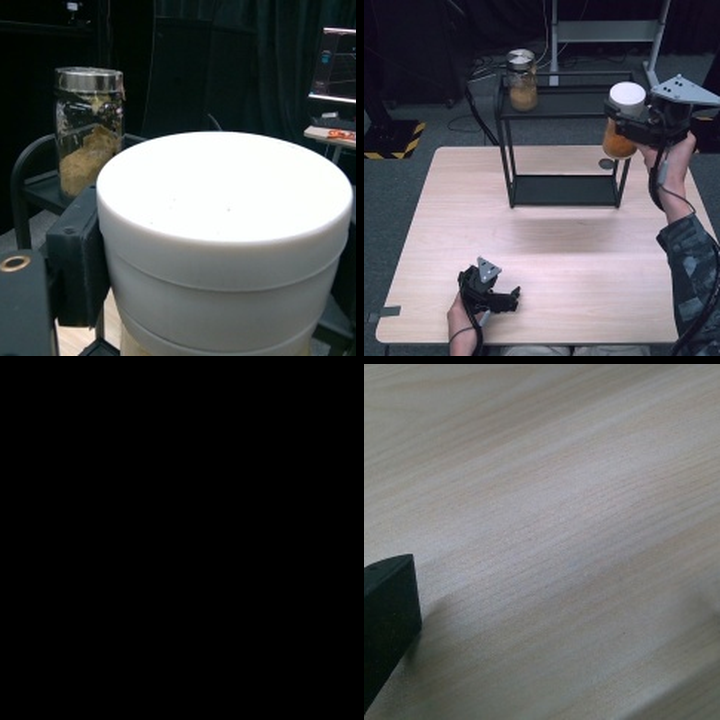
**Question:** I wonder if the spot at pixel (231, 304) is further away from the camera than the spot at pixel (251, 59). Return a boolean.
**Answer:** False

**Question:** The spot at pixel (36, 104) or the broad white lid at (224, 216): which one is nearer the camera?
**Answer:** The broad white lid at (224, 216)

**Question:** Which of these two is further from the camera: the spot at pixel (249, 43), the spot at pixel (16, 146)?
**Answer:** The spot at pixel (249, 43)

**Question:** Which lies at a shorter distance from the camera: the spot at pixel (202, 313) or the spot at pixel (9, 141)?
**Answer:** The spot at pixel (202, 313)

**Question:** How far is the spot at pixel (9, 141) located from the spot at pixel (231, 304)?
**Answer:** 1.47 metres

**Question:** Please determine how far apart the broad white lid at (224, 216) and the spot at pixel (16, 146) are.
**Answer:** 1.49 metres

